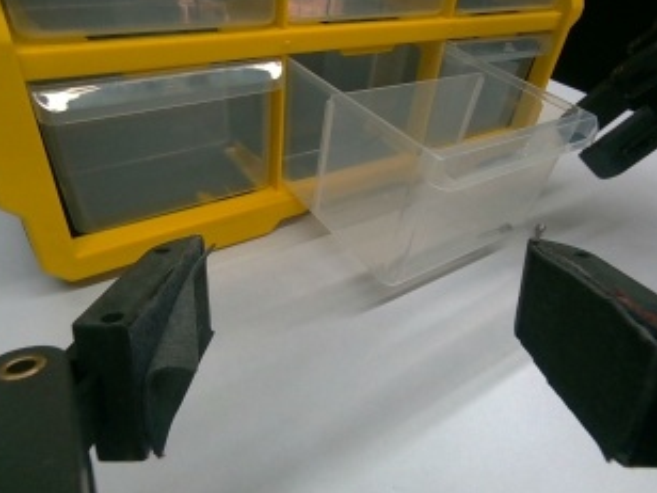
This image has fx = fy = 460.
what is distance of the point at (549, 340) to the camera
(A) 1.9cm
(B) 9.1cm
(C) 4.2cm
(B)
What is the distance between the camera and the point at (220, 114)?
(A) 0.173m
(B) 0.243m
(B)
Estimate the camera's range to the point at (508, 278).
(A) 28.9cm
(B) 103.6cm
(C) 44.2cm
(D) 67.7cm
(A)
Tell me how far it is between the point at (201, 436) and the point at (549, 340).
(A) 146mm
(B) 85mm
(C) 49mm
(A)
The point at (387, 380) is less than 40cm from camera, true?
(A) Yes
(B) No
(A)
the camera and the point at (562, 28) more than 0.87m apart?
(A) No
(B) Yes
(A)
